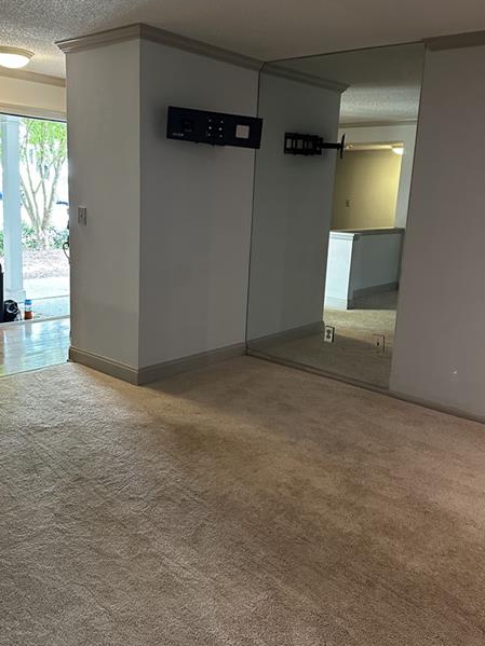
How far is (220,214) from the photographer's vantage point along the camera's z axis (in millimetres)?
4198

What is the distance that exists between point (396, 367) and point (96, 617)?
2.69m

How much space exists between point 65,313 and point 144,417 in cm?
312

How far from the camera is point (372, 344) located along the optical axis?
446 cm

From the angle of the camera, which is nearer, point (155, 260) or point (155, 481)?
point (155, 481)

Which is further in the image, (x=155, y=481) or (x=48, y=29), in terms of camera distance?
(x=48, y=29)

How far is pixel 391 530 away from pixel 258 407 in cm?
140

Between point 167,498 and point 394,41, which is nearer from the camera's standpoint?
point 167,498

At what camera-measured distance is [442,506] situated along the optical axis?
2615 millimetres

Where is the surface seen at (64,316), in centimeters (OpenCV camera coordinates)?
(-195, -7, 590)

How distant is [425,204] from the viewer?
3591mm

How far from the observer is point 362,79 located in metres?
4.27

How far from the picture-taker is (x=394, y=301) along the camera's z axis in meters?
4.10

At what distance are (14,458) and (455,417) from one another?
270cm

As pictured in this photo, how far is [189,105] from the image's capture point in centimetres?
372

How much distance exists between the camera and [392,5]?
2.76 meters

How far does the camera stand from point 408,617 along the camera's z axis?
193 centimetres

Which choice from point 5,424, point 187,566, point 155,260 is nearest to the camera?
point 187,566

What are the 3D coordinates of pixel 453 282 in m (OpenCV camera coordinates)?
(1.37, -0.27, 3.55)

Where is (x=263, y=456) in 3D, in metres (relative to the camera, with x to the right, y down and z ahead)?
(0.11, 0.72, 2.97)

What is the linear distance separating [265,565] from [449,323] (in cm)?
216

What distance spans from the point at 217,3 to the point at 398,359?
256 centimetres

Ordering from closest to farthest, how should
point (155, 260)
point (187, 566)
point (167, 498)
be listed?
point (187, 566)
point (167, 498)
point (155, 260)
